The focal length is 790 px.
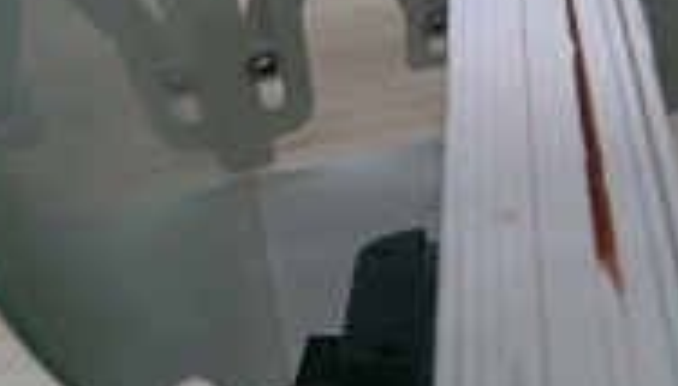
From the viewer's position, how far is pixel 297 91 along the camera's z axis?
220mm

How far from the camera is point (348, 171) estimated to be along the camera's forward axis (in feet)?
0.76

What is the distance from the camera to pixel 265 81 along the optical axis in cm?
21.3

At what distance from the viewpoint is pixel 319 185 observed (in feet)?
0.75

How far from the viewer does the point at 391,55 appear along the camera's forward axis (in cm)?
26.2

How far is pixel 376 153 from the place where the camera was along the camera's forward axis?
0.23 metres

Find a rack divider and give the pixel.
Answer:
(23,153)
